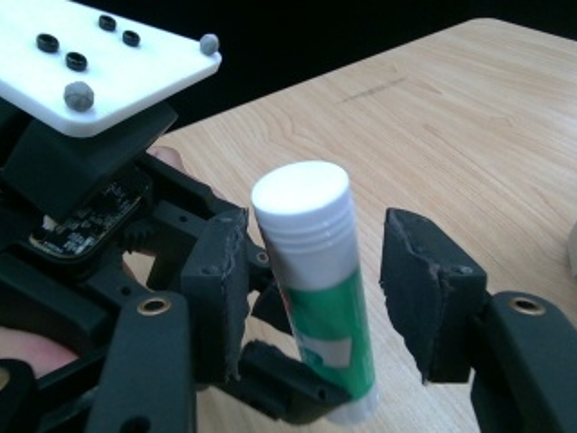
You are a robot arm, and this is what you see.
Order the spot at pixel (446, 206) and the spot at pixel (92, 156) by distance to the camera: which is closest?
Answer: spot at pixel (92, 156)
